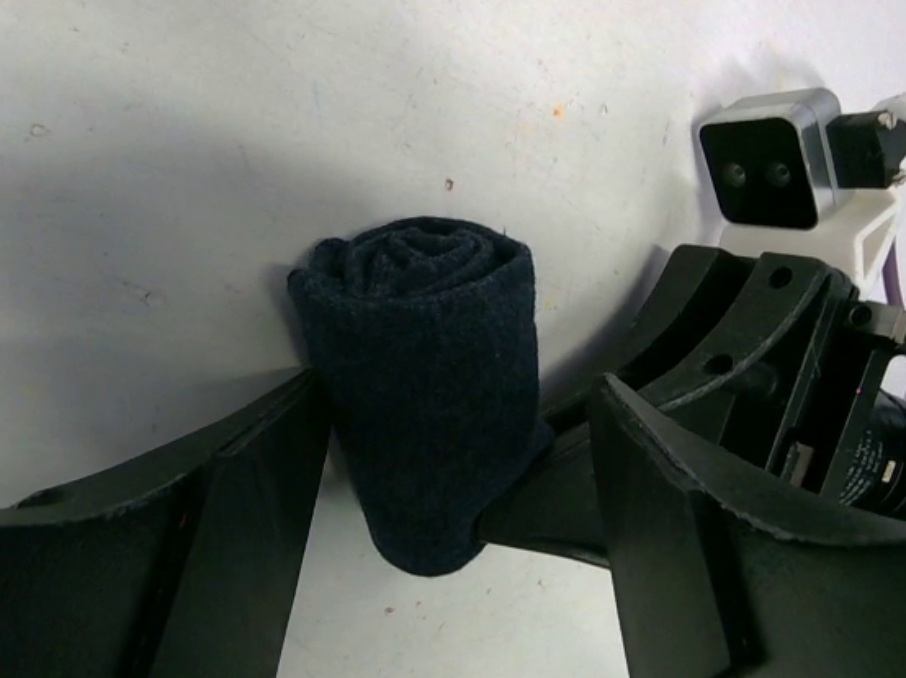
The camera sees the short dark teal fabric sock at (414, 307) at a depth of 0.125 m.
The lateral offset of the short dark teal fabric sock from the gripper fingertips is 0.007 m left.
